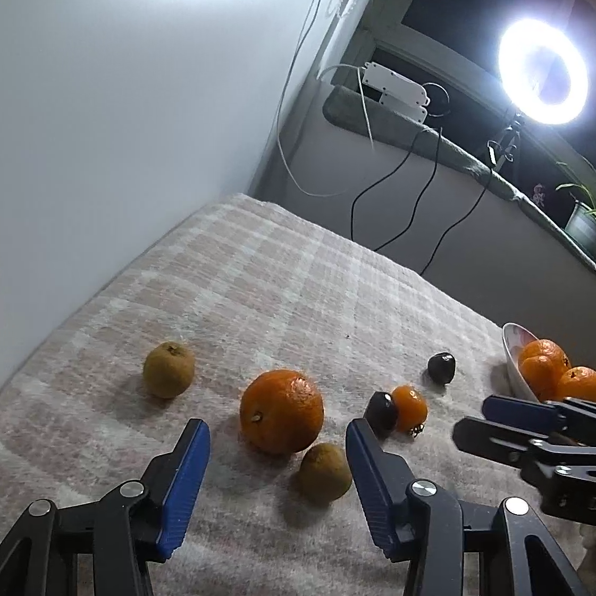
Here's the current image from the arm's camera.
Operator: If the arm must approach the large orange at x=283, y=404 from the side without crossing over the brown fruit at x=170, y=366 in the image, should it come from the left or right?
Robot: right
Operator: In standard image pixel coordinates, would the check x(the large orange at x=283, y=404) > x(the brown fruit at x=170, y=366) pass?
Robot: yes
